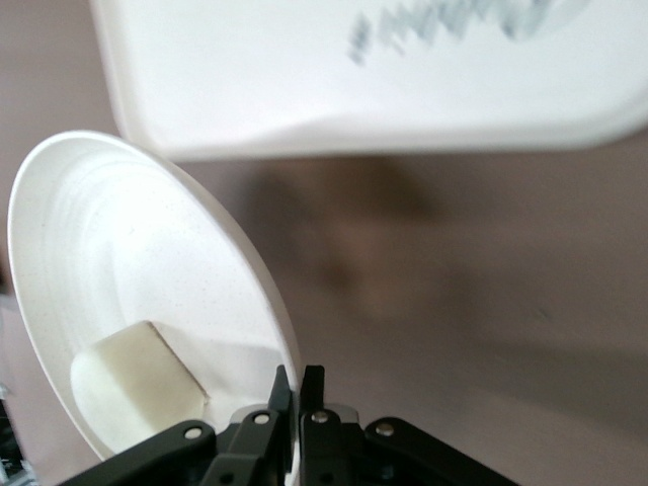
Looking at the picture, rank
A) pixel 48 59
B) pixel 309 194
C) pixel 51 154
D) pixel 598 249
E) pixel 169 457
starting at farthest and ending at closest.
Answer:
pixel 48 59 > pixel 309 194 > pixel 51 154 > pixel 598 249 > pixel 169 457

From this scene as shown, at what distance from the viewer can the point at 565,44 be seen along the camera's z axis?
12.3 cm

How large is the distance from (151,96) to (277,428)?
239 millimetres

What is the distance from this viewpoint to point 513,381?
16.6cm

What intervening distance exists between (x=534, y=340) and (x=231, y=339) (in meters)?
0.129

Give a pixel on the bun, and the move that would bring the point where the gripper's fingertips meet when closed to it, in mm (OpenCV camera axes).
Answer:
[138,381], offset (-77, 4, 18)

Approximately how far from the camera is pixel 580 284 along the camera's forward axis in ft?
0.462

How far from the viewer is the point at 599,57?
0.391 feet

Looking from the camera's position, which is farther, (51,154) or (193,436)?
(51,154)

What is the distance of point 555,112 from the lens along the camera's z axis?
5.09 inches

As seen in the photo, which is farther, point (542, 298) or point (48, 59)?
point (48, 59)

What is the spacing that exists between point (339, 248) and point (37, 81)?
357mm

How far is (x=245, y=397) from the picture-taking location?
7.41 inches

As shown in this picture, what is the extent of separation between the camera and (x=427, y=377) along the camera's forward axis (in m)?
0.192

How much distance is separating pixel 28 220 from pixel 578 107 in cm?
24.3

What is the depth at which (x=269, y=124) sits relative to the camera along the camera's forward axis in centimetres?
20.6

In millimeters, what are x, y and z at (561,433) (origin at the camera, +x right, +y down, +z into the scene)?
(97, 78, 160)

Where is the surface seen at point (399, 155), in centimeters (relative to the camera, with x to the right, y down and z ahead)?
(3.1, -3.8, 16.9)
